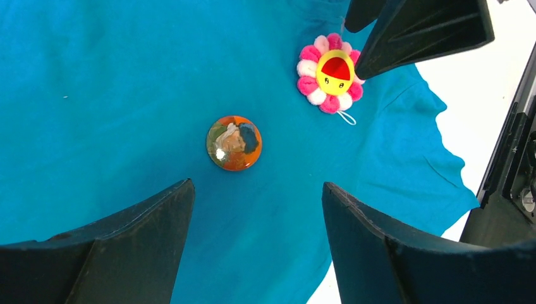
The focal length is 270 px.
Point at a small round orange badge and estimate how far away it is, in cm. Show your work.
Location: (233, 137)
Opposite edges: (206, 143), (261, 143)
Span in pixels = 261 - 206 = 55 px
True span ≈ 4.4 cm
Distance = focal length · true span / span in pixels = 270 · 4.4 / 55 = 21.6 cm
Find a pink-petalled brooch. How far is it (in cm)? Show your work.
Location: (330, 83)
Opposite edges: (322, 110), (340, 36)
Span in pixels = √((340 - 322)² + (110 - 36)²) = 76 px
True span ≈ 6.8 cm
Distance = focal length · true span / span in pixels = 270 · 6.8 / 76 = 24.2 cm
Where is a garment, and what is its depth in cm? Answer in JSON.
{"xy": [125, 72], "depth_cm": 19.1}
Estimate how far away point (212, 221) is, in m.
0.204
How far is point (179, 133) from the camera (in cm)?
20.2
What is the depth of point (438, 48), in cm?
17.1
